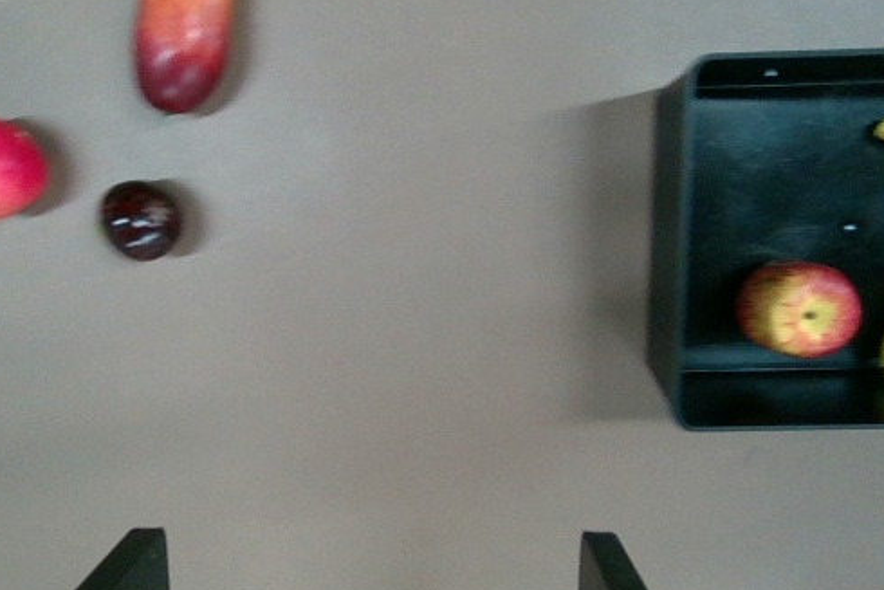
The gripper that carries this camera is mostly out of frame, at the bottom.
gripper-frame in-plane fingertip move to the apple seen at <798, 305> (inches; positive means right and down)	(10.8, -1.3)
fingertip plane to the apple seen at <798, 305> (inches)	12.7
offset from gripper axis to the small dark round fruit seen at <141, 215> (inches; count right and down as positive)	(-7.5, -3.8)
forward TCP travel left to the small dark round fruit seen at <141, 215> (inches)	13.9
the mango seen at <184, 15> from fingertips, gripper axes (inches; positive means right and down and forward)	(-5.8, -9.1, 12.9)
